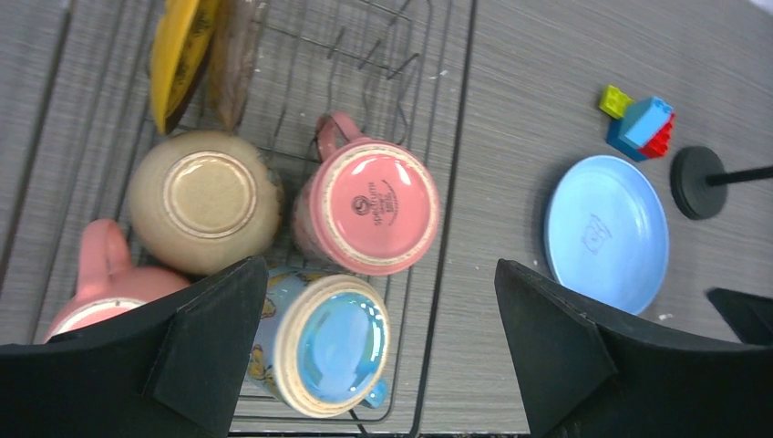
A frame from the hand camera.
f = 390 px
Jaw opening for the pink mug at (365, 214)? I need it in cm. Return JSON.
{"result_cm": 8.4}
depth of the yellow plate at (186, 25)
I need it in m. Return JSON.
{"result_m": 0.216}
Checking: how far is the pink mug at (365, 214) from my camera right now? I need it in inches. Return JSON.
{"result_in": 9.5}
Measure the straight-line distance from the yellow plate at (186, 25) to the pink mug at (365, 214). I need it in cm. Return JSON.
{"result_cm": 14.6}
